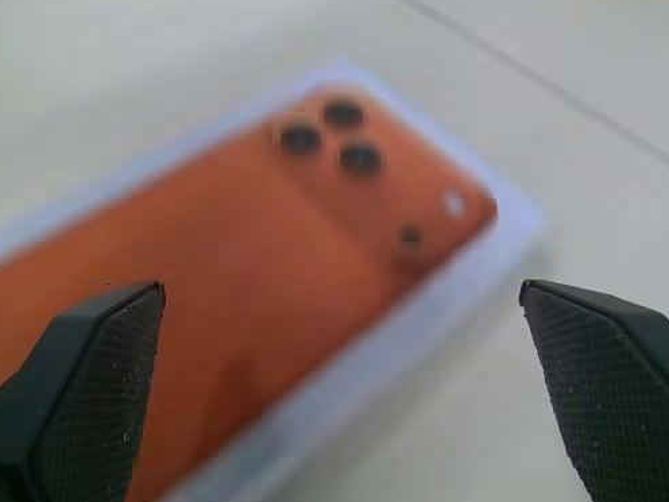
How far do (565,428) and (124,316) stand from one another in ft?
0.25

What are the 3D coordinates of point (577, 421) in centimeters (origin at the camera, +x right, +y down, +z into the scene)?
(3.9, 2.7, 8.7)

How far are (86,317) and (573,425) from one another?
0.08 meters

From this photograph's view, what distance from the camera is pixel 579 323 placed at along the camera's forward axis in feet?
0.29

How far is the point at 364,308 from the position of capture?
15.0cm

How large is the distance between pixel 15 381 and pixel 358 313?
9.8 centimetres

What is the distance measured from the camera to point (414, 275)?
16.0 cm

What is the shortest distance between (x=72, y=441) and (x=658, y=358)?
7.5cm

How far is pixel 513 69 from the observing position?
0.28 m

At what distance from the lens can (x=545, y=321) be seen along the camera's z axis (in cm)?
9.9

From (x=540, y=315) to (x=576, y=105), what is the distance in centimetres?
20.8

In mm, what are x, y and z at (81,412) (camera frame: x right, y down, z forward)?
(-32, 20, 64)

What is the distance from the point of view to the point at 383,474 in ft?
0.46

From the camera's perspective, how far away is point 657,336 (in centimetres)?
7.5

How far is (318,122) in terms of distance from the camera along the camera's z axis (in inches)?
7.54

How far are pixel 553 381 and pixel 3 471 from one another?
0.09 meters

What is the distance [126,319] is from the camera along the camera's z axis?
0.269 feet

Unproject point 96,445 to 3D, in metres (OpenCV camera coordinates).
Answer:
(-0.032, 0.026, 0.068)
